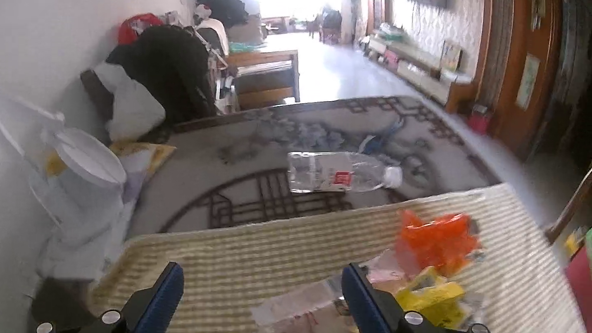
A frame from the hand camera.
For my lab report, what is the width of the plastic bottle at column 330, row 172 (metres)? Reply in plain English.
The breadth of the plastic bottle at column 330, row 172 is about 0.054 metres.
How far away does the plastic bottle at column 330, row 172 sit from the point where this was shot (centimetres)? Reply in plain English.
The depth of the plastic bottle at column 330, row 172 is 32.8 centimetres.
